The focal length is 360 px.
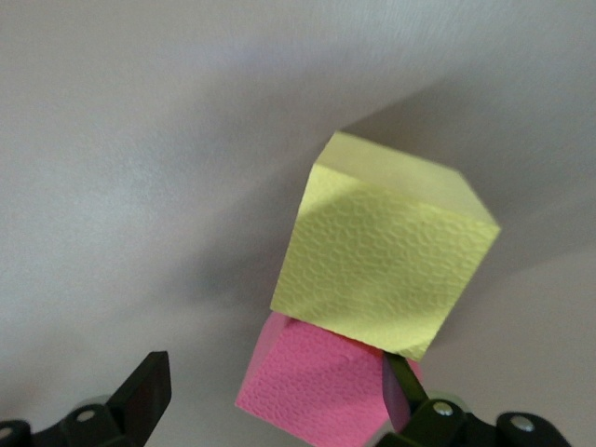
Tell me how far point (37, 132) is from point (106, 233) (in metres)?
0.065

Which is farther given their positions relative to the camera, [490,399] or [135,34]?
[490,399]

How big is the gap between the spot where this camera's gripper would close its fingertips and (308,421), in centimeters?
3.4

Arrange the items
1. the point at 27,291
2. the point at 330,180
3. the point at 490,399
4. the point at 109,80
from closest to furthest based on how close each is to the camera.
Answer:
the point at 330,180, the point at 109,80, the point at 490,399, the point at 27,291

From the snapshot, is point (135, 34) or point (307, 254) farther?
point (135, 34)

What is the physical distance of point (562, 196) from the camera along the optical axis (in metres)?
0.159

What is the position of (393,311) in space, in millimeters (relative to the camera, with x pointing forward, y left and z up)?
(129, -33, -31)

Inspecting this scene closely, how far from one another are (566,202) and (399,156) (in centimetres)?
7.9

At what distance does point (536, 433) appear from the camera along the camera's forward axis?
0.298ft

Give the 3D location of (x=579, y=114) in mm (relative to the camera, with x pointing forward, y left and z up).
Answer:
(145, -113, 45)

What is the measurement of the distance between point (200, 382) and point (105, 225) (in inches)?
5.08

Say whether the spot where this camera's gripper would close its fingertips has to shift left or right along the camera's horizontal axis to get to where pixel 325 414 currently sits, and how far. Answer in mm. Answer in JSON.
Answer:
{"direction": "right", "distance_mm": 22}

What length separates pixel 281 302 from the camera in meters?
0.137

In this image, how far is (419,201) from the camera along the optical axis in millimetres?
111

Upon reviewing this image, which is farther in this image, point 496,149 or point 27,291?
point 27,291

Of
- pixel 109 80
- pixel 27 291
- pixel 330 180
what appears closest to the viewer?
pixel 330 180

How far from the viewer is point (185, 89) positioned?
17.1cm

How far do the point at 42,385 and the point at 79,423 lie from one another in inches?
10.40

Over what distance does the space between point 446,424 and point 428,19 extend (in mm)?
143

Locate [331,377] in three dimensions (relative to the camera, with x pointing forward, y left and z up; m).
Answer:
(0.151, -0.013, -0.064)

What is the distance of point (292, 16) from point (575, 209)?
0.151m

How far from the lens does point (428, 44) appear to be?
145 mm

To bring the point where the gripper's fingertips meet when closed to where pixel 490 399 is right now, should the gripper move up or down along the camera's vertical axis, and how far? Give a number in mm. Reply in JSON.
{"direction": "down", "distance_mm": 45}

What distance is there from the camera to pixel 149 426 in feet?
0.423

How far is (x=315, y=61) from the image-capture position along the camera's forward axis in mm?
155

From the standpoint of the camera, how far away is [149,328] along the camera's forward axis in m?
0.245

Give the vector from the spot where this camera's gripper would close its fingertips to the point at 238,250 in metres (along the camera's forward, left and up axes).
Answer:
(0.040, 0.024, 0.045)
